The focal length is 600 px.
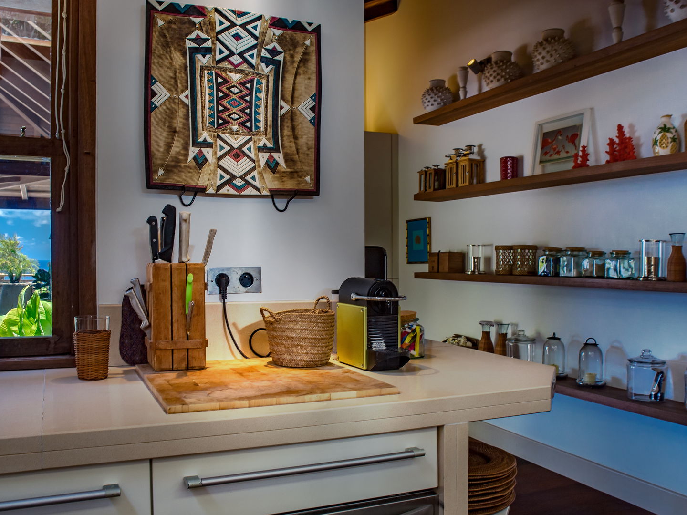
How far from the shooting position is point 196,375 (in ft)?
5.38

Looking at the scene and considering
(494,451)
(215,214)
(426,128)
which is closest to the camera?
(494,451)

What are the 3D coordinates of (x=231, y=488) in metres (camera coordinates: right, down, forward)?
(-0.22, 0.46, 1.21)

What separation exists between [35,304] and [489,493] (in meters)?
1.44

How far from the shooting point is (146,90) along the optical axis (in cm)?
191

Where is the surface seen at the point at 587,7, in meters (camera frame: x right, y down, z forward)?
(1.37, -1.40, 3.28)

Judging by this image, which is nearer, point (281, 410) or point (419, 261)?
point (281, 410)

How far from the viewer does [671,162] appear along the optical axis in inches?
103

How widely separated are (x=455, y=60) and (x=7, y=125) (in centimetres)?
341

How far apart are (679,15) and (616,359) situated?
1.74 meters

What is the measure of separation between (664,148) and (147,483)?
8.65ft

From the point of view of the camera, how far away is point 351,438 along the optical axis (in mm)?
1312

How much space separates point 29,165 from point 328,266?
0.99 meters

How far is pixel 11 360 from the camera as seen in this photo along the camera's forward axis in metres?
1.81

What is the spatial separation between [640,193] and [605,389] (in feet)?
3.43

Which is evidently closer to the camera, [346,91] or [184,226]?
[184,226]

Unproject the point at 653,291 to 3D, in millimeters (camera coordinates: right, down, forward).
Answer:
(1506, 166, 2818)

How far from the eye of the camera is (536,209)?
3.71 meters

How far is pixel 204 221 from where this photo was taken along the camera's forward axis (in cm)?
198

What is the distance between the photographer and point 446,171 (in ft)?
14.4

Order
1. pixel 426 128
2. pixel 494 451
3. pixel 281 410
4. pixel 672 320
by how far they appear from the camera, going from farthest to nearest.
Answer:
pixel 426 128
pixel 672 320
pixel 494 451
pixel 281 410

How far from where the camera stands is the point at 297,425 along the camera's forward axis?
1.25 metres
